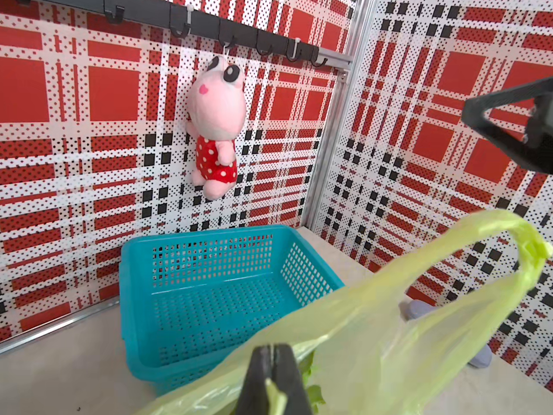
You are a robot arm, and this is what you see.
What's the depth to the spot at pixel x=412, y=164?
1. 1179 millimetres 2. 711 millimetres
2
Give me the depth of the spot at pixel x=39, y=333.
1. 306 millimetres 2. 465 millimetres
2
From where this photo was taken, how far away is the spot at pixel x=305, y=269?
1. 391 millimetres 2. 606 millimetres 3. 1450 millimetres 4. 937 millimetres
2
